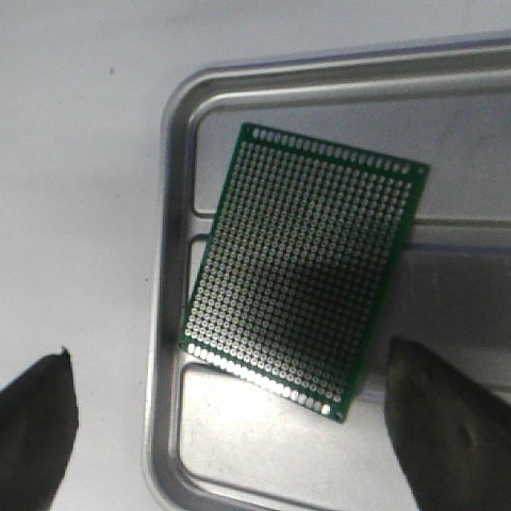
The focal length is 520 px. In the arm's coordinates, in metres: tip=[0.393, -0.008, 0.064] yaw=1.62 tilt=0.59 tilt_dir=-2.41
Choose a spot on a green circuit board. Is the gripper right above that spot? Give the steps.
Green circuit board: at (314, 217)
Going straight down, the gripper lands at: (298, 358)
Gap right in the image ≈ 0.007 m
Gap up in the image ≈ 0.045 m
Image right, in the arm's axes = (cos(yaw), sin(yaw)) = (cos(1.62), sin(1.62)) = (-0.049, 0.999)
Image up, in the arm's axes = (-sin(yaw), cos(yaw)) = (-0.999, -0.049)
Move = gap right * image right + gap up * image up = 0.007 * (-0.049, 0.999) + 0.045 * (-0.999, -0.049) = (-0.045, 0.005) m
Goal = tip + move = (0.393, -0.008) + (-0.045, 0.005) = (0.348, -0.003) m
Length of the move = sqrt((-0.045)^2 + 0.005^2) = 0.045 m
Lined up (within 0.02 m)? 0.045 >= 0.02, so no
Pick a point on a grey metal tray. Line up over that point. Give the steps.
Grey metal tray: at (475, 112)
Going straight down, the gripper lands at: (298, 358)
Gap right in the image ≈ 0.055 m
Gap up in the image ≈ 0.070 m
Image right, in the arm's axes = (cos(yaw), sin(yaw)) = (cos(1.62), sin(1.62)) = (-0.049, 0.999)
Image up, in the arm's axes = (-sin(yaw), cos(yaw)) = (-0.999, -0.049)
Move = gap right * image right + gap up * image up = 0.055 * (-0.049, 0.999) + 0.070 * (-0.999, -0.049) = (-0.073, 0.052) m
Goal = tip + move = (0.393, -0.008) + (-0.073, 0.052) = (0.320, 0.044) m
Length of the move = sqrt((-0.073)^2 + 0.052^2) = 0.090 m
Already lined up (within 0.02 m)? 0.090 >= 0.02, so no
